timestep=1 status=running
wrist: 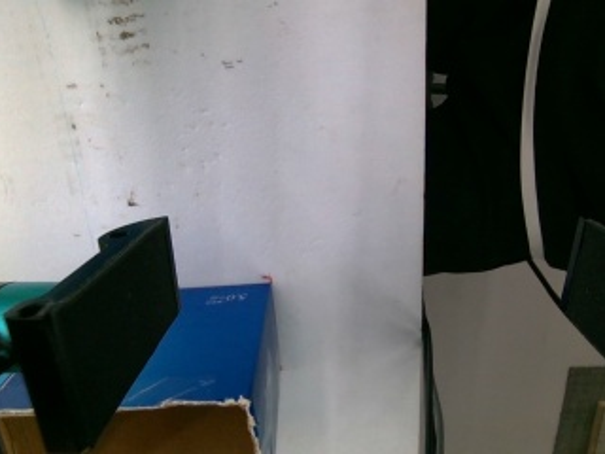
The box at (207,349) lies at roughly 280 mm from the camera.
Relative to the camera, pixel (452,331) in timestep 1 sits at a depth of 1136 mm.
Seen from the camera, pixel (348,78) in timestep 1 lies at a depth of 334 mm.
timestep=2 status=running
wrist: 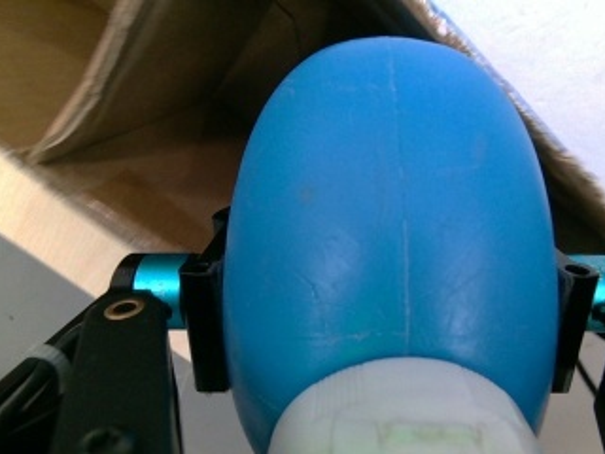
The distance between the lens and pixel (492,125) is 72 mm.
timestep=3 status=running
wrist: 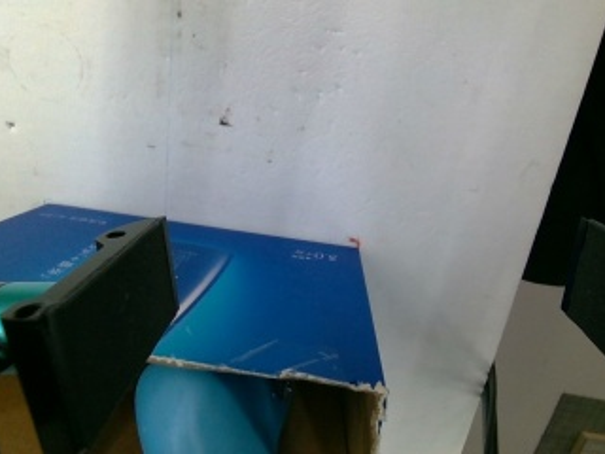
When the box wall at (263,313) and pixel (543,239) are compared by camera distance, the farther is pixel (543,239).
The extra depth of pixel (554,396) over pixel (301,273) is 901 mm.
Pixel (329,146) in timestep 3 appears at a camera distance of 301 mm.
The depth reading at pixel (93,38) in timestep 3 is 285 mm.
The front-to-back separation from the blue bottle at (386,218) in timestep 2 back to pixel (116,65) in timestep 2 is 48 mm.
